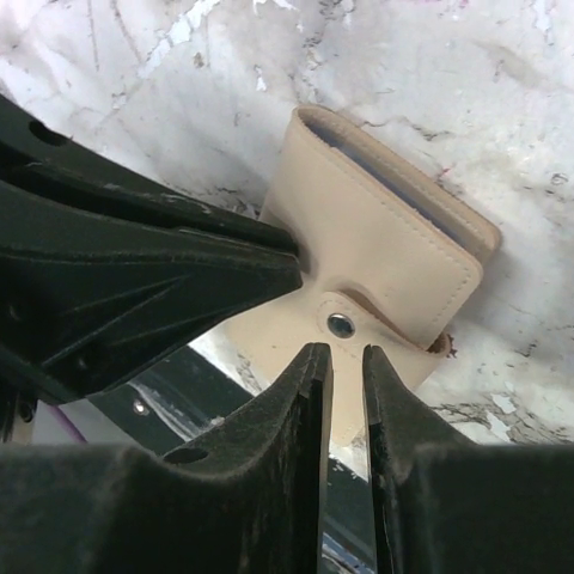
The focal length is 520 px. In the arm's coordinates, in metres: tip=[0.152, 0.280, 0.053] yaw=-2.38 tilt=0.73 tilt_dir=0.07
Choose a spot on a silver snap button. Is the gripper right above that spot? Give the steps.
Silver snap button: pixel (341, 325)
Going straight down, the gripper lands at: (385, 326)
Error right in the image ~ -0.018 m
Error up in the image ~ -0.006 m
Image right, in the arm's axes = (cos(yaw), sin(yaw)) = (cos(-2.38), sin(-2.38)) = (-0.724, -0.690)
Image up, in the arm's axes = (-sin(yaw), cos(yaw)) = (0.690, -0.724)
Move = error right * image right + error up * image up = -0.018 * (-0.724, -0.690) + (-0.006) * (0.690, -0.724) = (0.009, 0.017) m
Goal = tip + move = (0.152, 0.280) + (0.009, 0.017) = (0.161, 0.297) m
Distance to move = sqrt(0.009**2 + 0.017**2) = 0.019 m
Lined up (within 0.02 m)? 0.019 < 0.02, so yes
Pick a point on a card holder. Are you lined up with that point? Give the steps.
Card holder: pixel (397, 244)
Going straight down, the gripper lands at: (385, 326)
Error right in the image ~ 0.003 m
Error up in the image ~ 0.028 m
Image right, in the arm's axes = (cos(yaw), sin(yaw)) = (cos(-2.38), sin(-2.38)) = (-0.724, -0.690)
Image up, in the arm's axes = (-sin(yaw), cos(yaw)) = (0.690, -0.724)
Move = error right * image right + error up * image up = 0.003 * (-0.724, -0.690) + 0.028 * (0.690, -0.724) = (0.017, -0.022) m
Goal = tip + move = (0.152, 0.280) + (0.017, -0.022) = (0.169, 0.258) m
Distance to move = sqrt(0.017**2 + (-0.022)**2) = 0.028 m
Lined up (within 0.02 m)? 0.028 >= 0.02, so no
